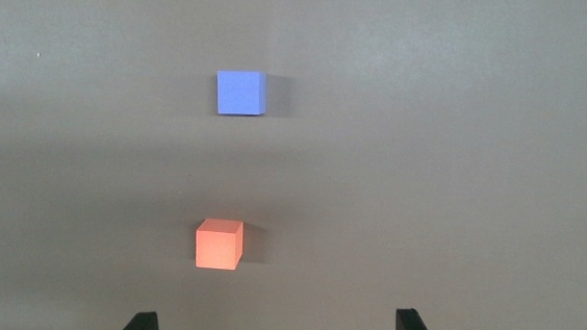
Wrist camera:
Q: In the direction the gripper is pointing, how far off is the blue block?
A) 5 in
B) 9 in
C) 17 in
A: C)
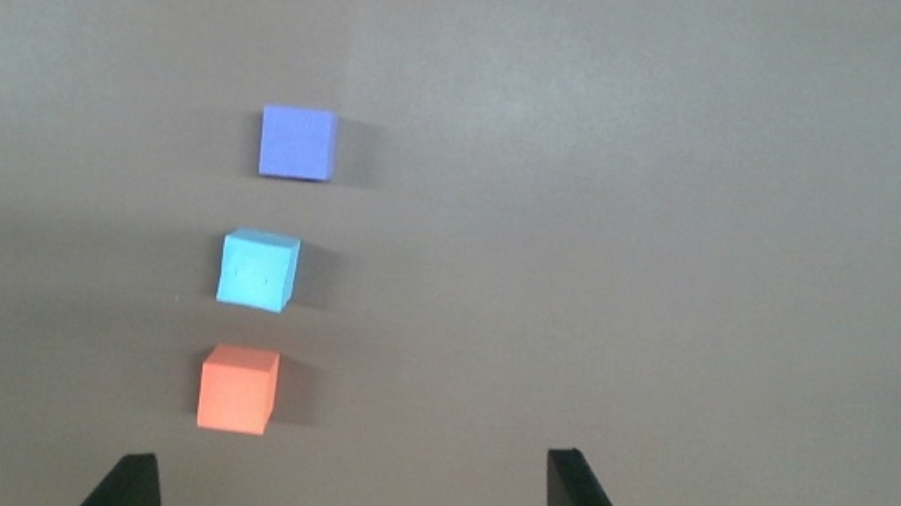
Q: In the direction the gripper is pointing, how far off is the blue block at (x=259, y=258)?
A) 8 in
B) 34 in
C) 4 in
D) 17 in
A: D)
